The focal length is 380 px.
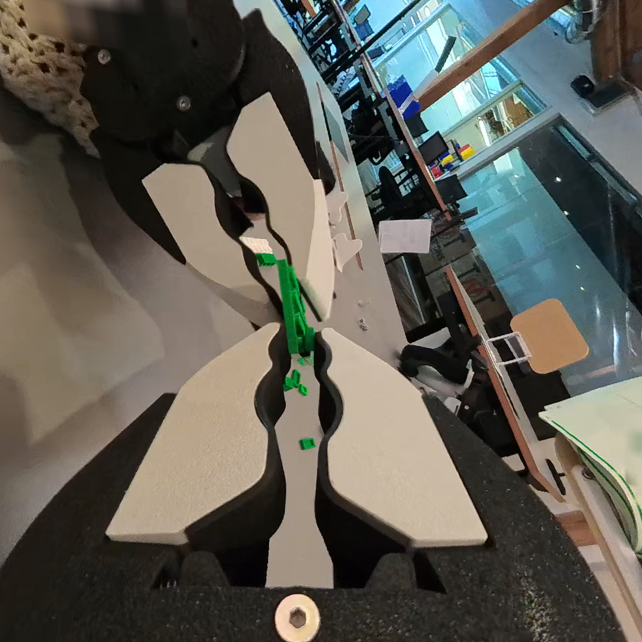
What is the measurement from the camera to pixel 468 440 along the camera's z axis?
8.2 cm

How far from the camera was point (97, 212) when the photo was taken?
0.22 meters

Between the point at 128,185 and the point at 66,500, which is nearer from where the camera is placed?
the point at 66,500

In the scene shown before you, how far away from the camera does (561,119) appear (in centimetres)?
527.6

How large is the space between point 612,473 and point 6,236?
48.7cm

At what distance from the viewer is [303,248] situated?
0.15m

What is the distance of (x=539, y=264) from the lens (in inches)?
177.57

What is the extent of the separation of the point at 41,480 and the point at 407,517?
14.3 cm

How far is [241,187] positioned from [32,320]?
0.11 metres

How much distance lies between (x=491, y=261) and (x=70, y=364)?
17.403 ft

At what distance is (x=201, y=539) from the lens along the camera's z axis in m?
0.06

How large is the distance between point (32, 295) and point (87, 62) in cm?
10.2

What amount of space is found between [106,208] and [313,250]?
15.3 centimetres

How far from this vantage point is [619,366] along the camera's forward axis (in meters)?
3.55

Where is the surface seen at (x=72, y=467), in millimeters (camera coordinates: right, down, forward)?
(-102, 60, 143)

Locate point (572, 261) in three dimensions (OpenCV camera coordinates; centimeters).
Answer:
(270.3, -61.1, 430.7)

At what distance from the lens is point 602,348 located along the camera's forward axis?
370.7cm

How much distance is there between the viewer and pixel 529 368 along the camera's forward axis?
108.30 inches

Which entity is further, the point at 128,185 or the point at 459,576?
the point at 128,185

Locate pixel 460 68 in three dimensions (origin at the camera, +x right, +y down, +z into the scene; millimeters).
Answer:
(1569, -2847, 4720)
